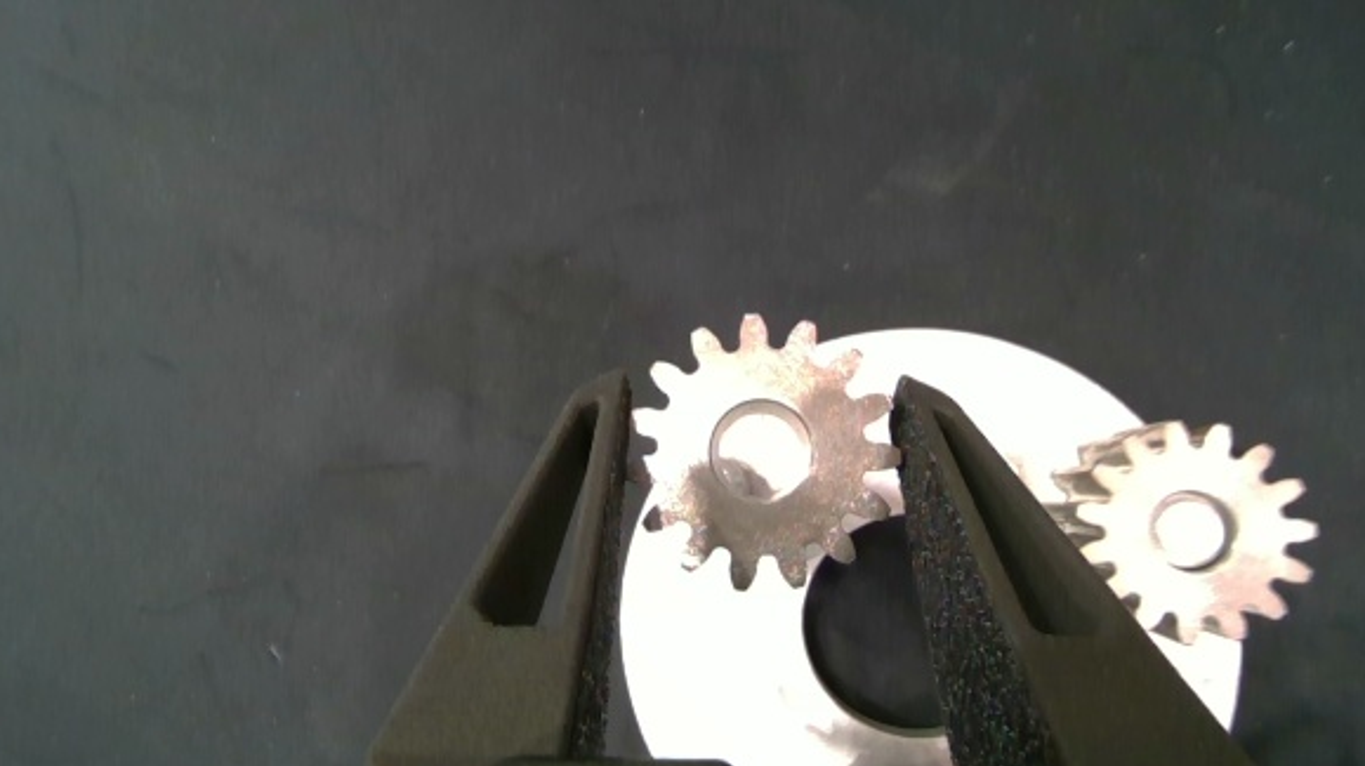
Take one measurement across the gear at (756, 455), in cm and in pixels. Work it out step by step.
Physical span ≈ 3.3 cm
Edges: (651, 483), (863, 427)
Apparent span = √((863 − 651)² + (483 − 427)²) = 219 px
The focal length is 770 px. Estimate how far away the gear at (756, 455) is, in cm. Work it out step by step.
Distance = focal length × physical span ÷ apparent span = 770 × 3.3 ÷ 219 = 11.6 cm
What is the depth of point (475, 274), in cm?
20.2
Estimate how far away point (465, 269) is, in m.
0.203
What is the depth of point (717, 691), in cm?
17.6
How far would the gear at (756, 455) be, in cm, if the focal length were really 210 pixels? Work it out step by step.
Distance = focal length × physical span ÷ apparent span = 210 × 3.3 ÷ 219 = 3.2 cm
